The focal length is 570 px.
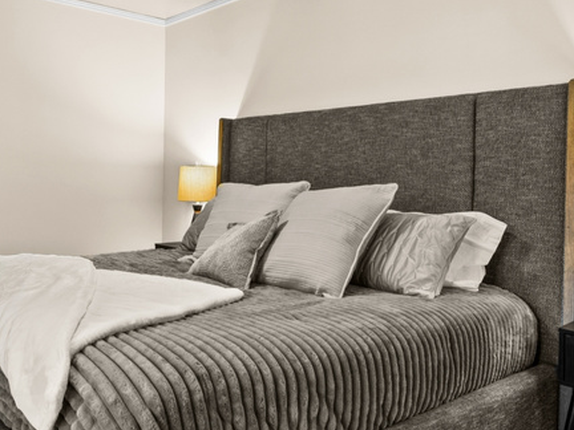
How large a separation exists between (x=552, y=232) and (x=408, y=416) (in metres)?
1.17

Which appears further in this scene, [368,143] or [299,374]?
[368,143]

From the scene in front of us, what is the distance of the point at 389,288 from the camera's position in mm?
2569

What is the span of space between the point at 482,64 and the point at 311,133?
987 millimetres

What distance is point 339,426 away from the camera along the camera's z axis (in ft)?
5.50

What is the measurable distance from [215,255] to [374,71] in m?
1.60

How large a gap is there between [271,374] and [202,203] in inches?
118

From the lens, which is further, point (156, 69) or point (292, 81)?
point (156, 69)

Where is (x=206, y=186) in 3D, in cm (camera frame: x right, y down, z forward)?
(-61, -22, 412)

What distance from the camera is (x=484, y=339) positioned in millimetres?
2308

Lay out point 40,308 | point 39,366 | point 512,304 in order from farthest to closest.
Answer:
point 512,304
point 40,308
point 39,366

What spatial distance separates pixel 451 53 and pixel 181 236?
8.29 ft

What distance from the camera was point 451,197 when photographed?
9.77 ft

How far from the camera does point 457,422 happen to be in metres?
2.06

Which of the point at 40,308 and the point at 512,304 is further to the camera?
the point at 512,304

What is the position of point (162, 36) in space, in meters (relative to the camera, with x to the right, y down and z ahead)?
(-1.11, -1.59, 4.83)

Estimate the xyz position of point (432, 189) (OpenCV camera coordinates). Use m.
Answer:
(0.68, -0.14, 3.03)

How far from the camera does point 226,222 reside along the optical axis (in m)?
3.01

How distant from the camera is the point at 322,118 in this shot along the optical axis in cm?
350

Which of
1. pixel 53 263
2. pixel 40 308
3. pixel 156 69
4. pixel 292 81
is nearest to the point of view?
pixel 40 308

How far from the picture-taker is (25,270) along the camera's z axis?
1997 millimetres

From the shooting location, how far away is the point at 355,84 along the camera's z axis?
3526mm

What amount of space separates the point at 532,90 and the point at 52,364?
7.68 ft
